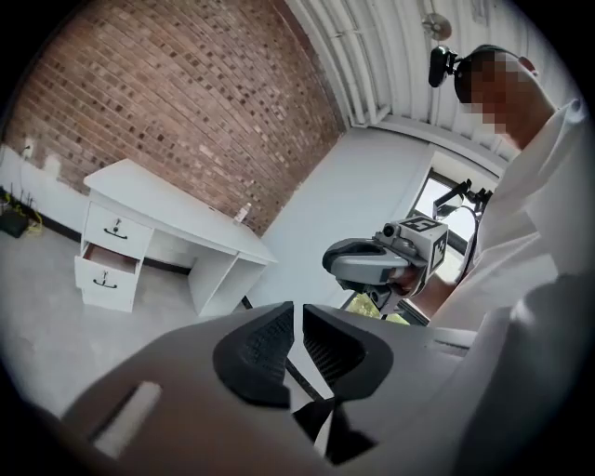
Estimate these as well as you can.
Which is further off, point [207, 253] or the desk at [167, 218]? point [207, 253]
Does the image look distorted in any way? Yes, it has a curved fisheye look with dark corners
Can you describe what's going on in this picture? A person in a white top, with a device strapped to their head, holds a grey and black handheld device in a room. A white desk with drawers stands near a brick wall, and one of its drawers is partly open. The black-tipped jaws of a gripper are in the foreground.
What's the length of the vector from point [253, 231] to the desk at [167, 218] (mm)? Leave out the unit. 1117
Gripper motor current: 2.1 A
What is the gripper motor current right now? 2.1 A
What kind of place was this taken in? An indoor room with a grey floor
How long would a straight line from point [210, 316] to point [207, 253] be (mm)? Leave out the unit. 589
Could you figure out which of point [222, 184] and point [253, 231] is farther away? point [253, 231]
